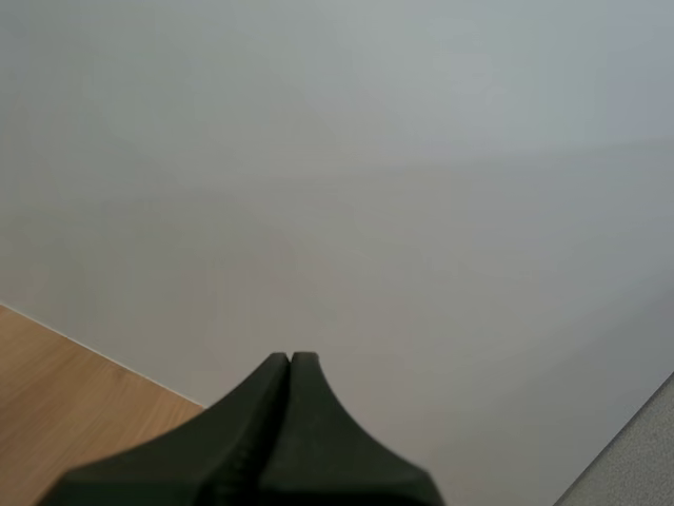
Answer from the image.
The z-distance from the camera to the spot at (531, 134) is 15 inches.
Between the spot at (38, 263) and the spot at (310, 412), the one that lies farther from the camera is the spot at (38, 263).
Looking at the spot at (253, 64) and the spot at (160, 394), the camera sits closer to the spot at (253, 64).
The estimated depth of the spot at (141, 416) from the camera is 16 inches.
The photo places the spot at (503, 141) at a depth of 15 inches.
Between the spot at (38, 263) and the spot at (310, 412), the distance is 18 inches.
Between the spot at (503, 141) and the spot at (141, 416), the distance is 18 inches.
